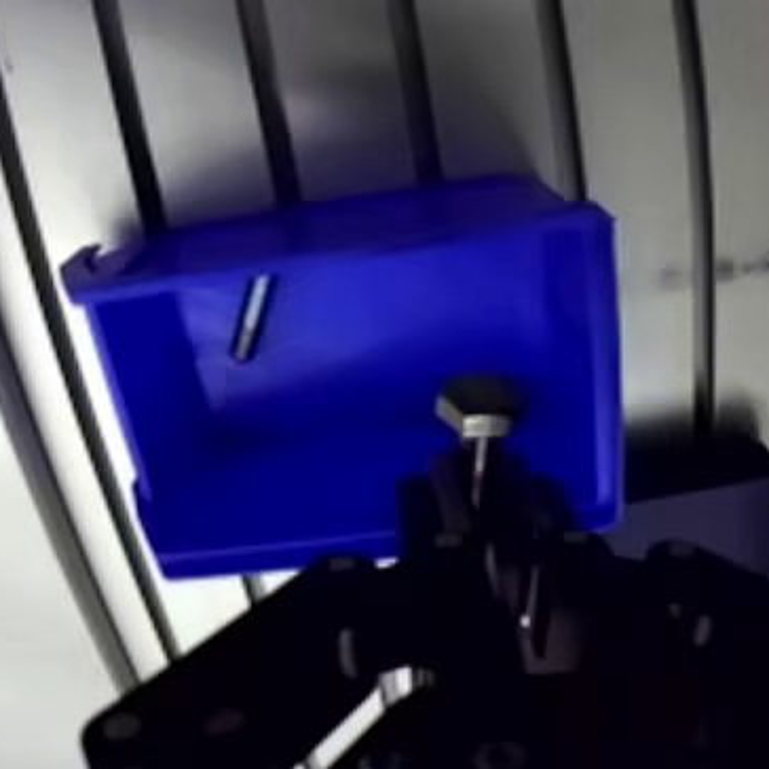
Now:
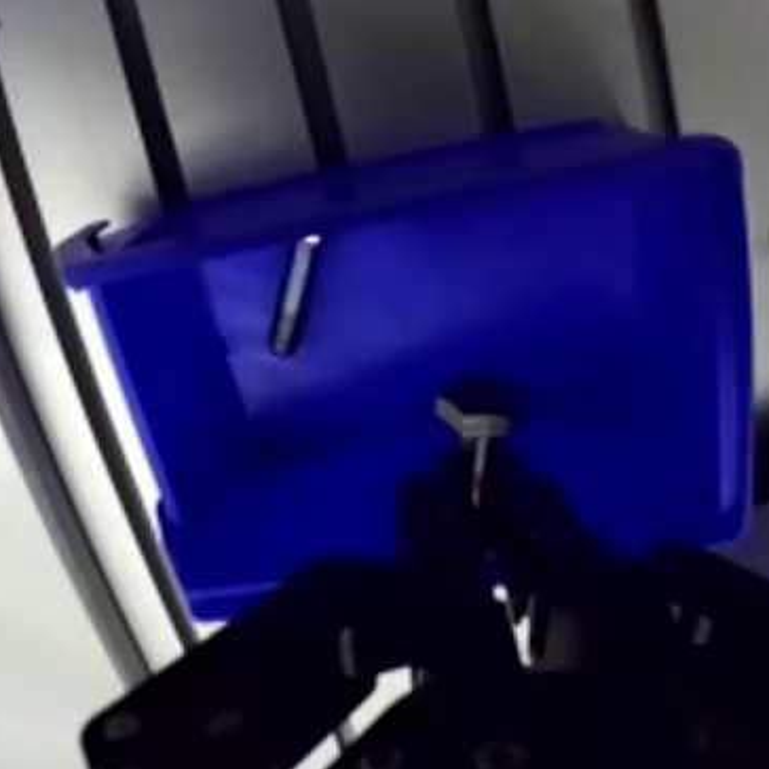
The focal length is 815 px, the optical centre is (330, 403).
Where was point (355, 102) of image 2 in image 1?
[311, 152]
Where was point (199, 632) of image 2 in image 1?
[162, 599]
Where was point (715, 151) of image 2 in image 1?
[595, 218]
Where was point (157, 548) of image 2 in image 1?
[128, 523]
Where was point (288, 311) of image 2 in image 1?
[248, 326]
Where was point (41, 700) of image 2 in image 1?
[18, 659]
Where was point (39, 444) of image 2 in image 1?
[29, 430]
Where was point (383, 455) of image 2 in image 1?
[324, 447]
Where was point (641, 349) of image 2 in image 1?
[545, 365]
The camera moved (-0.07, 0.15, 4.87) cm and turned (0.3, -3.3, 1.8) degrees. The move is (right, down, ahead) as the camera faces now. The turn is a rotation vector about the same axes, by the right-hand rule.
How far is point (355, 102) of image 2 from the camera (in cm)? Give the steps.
Match in image 1: (311, 152)
Lens distortion: too large to triangulate
Depth by eye ~ 22.4 cm
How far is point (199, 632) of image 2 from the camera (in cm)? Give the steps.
Match in image 1: (162, 599)
Lens distortion: too large to triangulate
Depth by eye ~ 31.4 cm
